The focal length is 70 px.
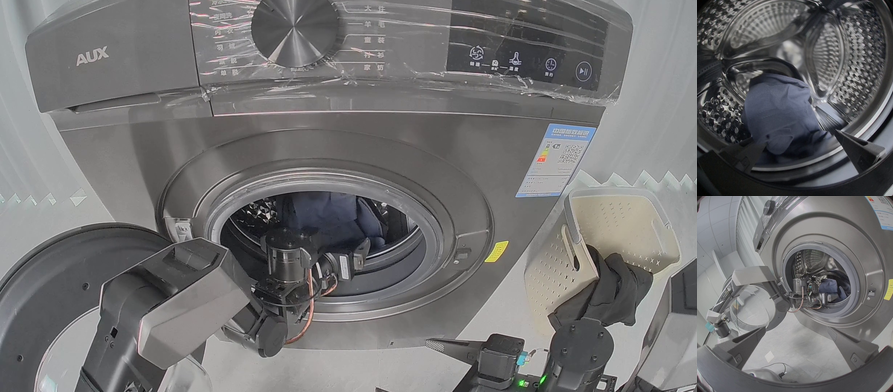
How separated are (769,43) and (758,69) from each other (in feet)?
0.285

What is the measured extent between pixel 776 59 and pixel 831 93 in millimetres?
277

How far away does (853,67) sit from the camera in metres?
0.195

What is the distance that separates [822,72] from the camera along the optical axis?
0.245 meters

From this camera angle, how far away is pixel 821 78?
262 mm

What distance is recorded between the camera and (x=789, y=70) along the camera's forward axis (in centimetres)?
20.9

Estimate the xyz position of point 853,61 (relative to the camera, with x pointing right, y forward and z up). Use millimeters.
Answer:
(235, 188, 154)

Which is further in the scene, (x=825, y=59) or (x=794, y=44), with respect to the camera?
(x=825, y=59)

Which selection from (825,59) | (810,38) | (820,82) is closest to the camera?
(810,38)

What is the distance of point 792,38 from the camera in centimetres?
15.6

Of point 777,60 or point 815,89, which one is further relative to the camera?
point 815,89

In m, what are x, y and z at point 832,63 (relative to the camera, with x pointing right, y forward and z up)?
(0.156, 0.232, 0.147)

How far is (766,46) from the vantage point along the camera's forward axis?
162 mm

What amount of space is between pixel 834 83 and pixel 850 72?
87mm

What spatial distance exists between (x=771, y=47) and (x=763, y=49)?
0.026m

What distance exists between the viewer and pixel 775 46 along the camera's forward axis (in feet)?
0.543

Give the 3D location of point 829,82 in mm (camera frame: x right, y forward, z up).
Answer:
(161, 281, 72)

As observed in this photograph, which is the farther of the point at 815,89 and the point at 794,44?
the point at 815,89

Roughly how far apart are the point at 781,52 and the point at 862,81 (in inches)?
11.71

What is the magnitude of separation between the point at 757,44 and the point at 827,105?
0.356 m

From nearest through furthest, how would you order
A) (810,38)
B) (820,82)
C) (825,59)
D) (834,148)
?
(834,148), (810,38), (825,59), (820,82)

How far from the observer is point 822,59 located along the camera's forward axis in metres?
0.215

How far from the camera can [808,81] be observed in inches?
9.69
